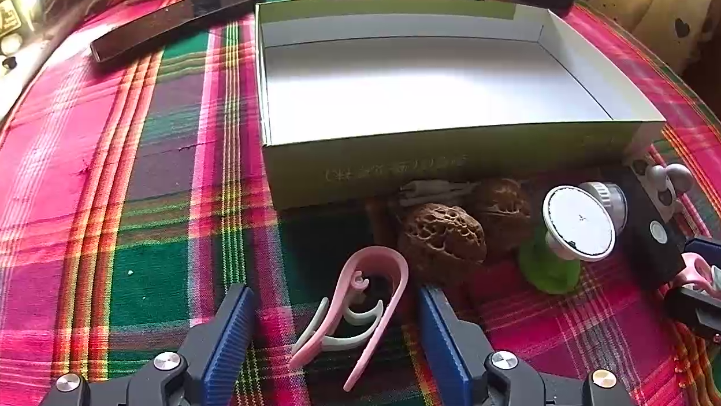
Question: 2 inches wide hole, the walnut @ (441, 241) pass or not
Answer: Yep

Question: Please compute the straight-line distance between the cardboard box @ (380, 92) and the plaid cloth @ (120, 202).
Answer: Close to 5.9 inches.

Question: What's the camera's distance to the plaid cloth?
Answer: 5.9 inches from the camera.

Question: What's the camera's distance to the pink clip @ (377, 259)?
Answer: Depth: 4.6 inches.

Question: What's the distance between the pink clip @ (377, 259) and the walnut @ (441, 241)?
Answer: My estimate is 0.9 inches.

